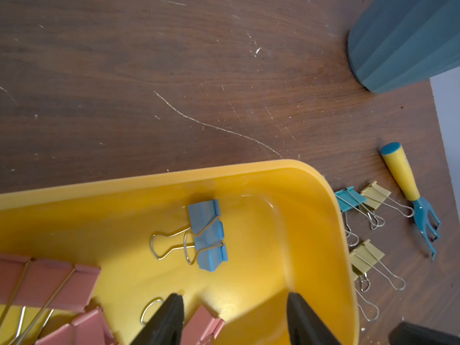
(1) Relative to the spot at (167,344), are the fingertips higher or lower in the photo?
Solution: higher
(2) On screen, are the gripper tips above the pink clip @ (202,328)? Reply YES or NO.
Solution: YES
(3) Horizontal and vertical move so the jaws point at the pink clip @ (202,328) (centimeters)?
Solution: left: 2, then down: 7
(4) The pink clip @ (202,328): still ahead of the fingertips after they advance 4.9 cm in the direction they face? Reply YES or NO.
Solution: NO
